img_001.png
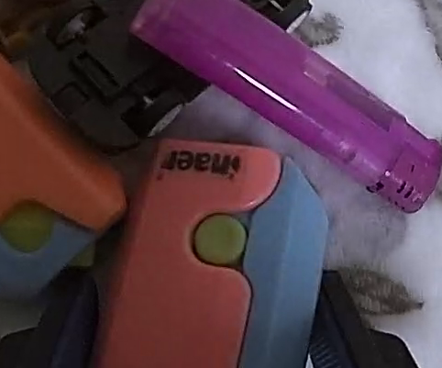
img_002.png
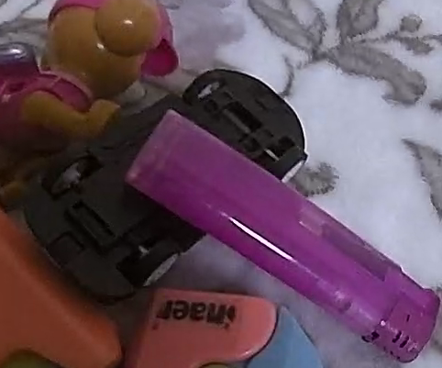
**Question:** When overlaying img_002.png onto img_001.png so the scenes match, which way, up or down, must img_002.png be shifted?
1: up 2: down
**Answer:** 1

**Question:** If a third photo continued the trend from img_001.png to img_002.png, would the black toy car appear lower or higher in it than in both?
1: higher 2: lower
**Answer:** 2

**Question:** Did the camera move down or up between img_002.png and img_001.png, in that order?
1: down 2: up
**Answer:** 1

